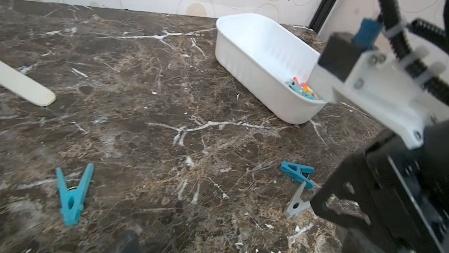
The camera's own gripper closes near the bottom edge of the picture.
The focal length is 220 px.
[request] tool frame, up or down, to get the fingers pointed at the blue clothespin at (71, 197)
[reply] Down
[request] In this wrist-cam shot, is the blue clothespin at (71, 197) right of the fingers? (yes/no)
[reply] No
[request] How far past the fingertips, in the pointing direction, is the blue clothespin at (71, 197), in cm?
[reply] Approximately 8.9 cm
